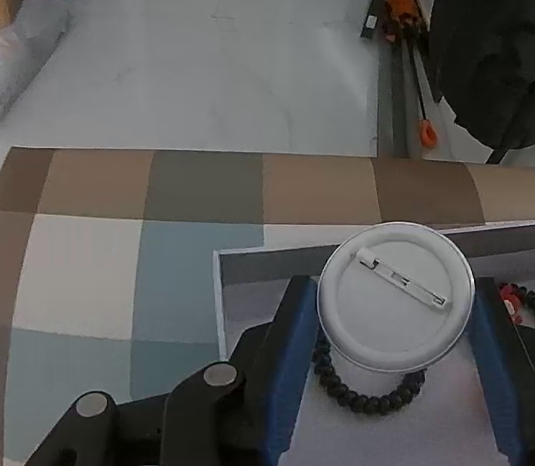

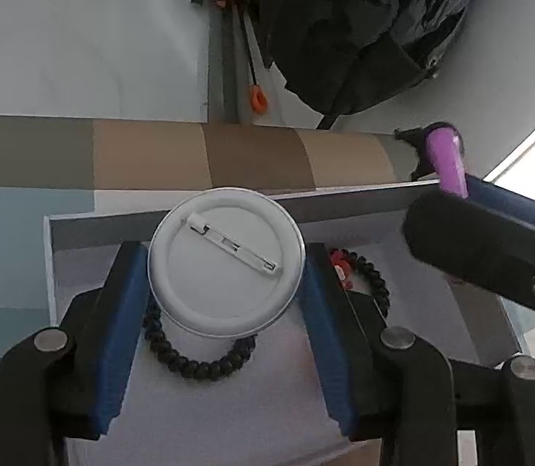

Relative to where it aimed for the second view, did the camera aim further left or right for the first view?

Left.

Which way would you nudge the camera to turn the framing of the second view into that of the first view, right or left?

Left.

